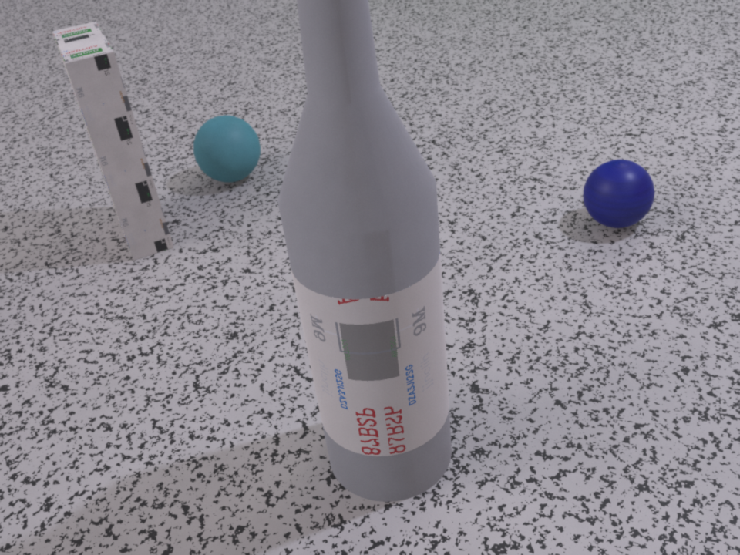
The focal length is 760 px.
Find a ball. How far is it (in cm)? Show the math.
Location: (618, 193)
Edge pixels: (583, 193), (654, 193)
Size in pixels = 654 - 583 = 71 px
Real size ≈ 5.5 cm
Distance = focal length * real size / size in pixels = 760 * 5.5 / 71 = 58.9 cm
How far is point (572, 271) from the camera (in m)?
0.60
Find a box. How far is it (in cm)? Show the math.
Location: (114, 136)
Edge pixels: (77, 26), (156, 252)
Size in pixels = sqrt((156 - 77)^2 + (252 - 26)^2) = 239 px
Real size ≈ 20.0 cm
Distance = focal length * real size / size in pixels = 760 * 20.0 / 239 = 63.6 cm
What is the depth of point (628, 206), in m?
0.61
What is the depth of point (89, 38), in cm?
61.2
